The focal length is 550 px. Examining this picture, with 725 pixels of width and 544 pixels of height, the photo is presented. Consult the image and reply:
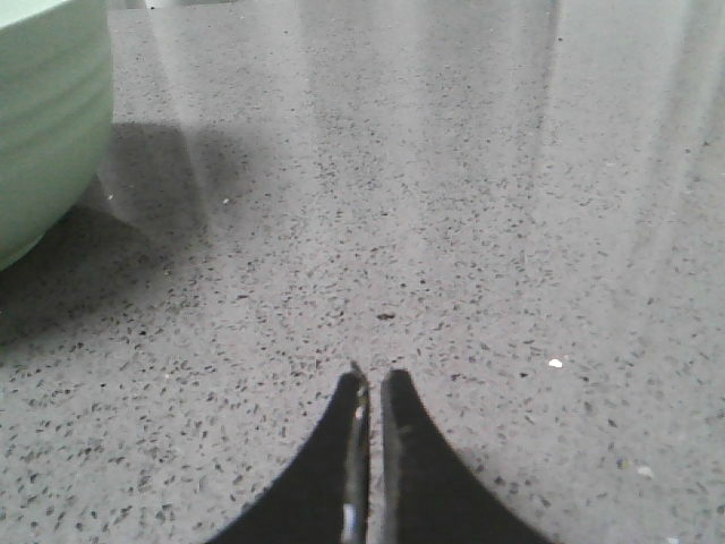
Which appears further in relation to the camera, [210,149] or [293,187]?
[210,149]

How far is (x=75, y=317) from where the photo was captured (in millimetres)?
201

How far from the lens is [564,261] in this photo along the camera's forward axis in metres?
0.21

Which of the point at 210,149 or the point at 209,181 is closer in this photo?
the point at 209,181

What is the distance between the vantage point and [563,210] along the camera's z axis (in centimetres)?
23.6

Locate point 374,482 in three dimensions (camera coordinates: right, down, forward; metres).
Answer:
(0.001, 0.038, 0.096)

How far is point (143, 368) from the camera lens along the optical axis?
179 mm

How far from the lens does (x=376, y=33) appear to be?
46.3cm

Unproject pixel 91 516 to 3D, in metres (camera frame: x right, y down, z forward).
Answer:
(-0.069, 0.064, 0.140)

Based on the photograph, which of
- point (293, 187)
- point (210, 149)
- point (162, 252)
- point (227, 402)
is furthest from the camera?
point (210, 149)

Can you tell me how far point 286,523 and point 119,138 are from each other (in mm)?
310

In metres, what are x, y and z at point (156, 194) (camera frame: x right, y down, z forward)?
(-0.102, -0.032, 0.271)

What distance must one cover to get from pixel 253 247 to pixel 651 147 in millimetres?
198

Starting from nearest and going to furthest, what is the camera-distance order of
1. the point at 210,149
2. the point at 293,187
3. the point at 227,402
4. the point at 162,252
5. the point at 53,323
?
the point at 227,402, the point at 53,323, the point at 162,252, the point at 293,187, the point at 210,149

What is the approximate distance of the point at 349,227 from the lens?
237 mm

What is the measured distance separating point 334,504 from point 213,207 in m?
0.21

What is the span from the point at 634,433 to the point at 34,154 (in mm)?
198

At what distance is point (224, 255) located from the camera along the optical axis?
227 millimetres

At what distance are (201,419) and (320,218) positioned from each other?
0.11m

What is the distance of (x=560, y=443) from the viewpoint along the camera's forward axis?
147mm

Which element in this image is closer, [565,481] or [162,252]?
[565,481]

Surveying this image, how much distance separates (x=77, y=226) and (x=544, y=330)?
205mm

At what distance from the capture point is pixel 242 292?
0.21 meters
